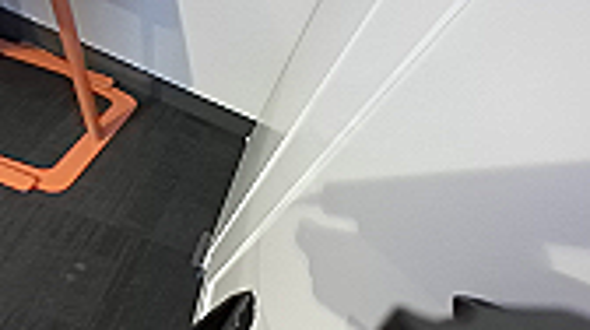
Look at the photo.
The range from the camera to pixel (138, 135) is 1017mm.
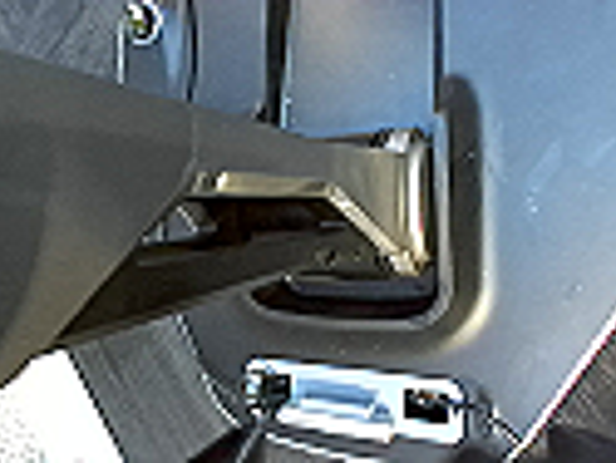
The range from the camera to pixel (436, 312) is 371mm.
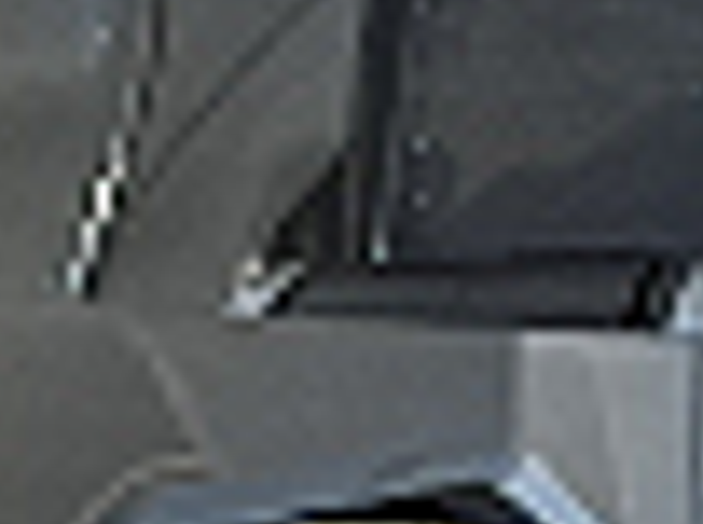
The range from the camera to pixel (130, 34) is 558mm.
